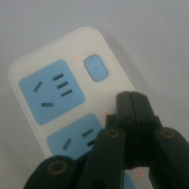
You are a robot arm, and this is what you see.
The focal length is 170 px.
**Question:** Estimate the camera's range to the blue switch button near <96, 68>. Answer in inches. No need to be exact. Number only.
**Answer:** 5

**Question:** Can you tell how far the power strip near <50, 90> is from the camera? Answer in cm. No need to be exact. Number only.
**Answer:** 11

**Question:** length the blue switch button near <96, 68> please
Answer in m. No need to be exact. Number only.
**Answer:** 0.02

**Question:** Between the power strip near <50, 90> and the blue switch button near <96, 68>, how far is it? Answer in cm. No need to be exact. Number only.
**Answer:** 3

